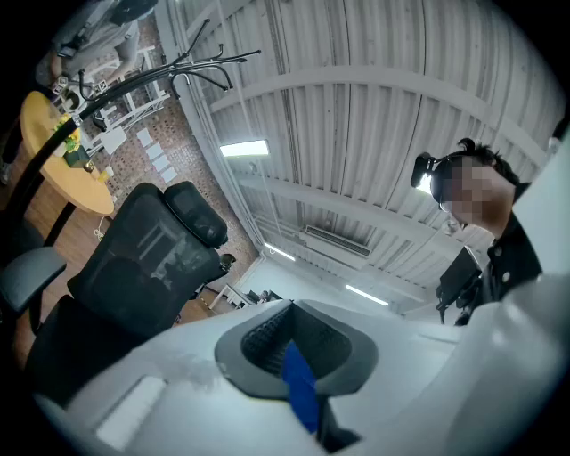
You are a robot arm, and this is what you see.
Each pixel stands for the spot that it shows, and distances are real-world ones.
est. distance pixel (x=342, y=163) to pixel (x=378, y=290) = 320 cm
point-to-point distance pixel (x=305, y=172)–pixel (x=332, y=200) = 66 cm
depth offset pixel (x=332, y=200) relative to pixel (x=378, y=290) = -92 cm
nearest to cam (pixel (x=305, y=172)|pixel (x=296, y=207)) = pixel (x=305, y=172)
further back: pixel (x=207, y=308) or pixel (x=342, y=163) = pixel (x=207, y=308)
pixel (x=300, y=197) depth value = 229 cm
